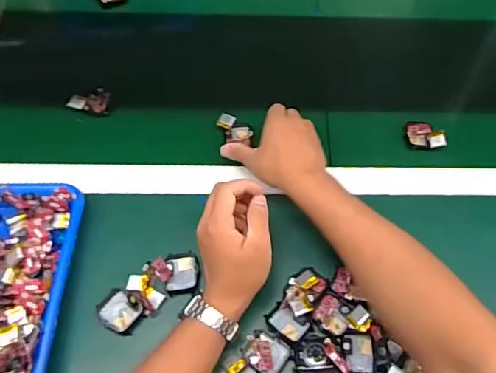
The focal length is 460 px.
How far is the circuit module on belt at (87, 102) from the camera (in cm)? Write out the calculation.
Endpoints: (66, 102), (110, 102)
Real size ≈ 6.1 cm
Apparent size = 110 - 66 = 44 px
Depth = focal length × real size / apparent size = 460 × 6.1 / 44 = 63.8 cm
